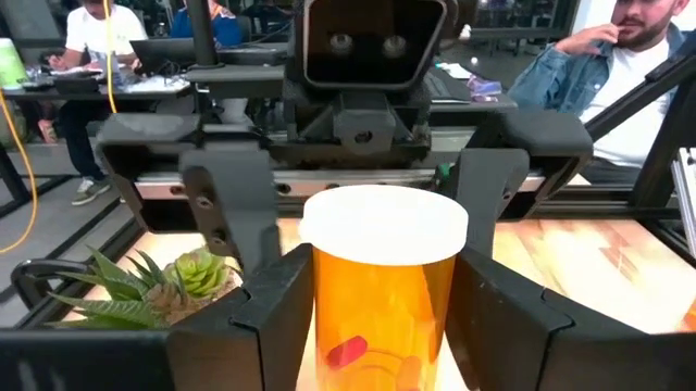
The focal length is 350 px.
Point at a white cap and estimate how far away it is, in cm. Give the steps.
Location: (377, 224)
Opposite edges: (303, 217), (466, 233)
Span in pixels = sqrt((466 - 303)^2 + (233 - 217)^2) = 164 px
Real span: about 4.2 cm
Distance from the camera = focal length * real span / span in pixels = 350 * 4.2 / 164 = 9.0 cm
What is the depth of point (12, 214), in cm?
204.1
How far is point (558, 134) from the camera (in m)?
0.139
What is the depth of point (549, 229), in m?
0.486
